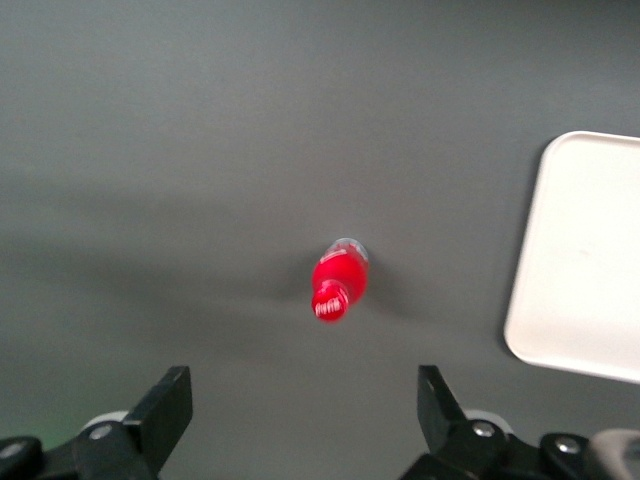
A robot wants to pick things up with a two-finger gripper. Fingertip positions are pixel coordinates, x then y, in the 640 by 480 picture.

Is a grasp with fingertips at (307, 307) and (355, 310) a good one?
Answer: Yes

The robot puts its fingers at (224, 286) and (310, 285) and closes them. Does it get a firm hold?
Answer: No

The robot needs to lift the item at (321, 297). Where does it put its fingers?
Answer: [[301, 279], [366, 299]]

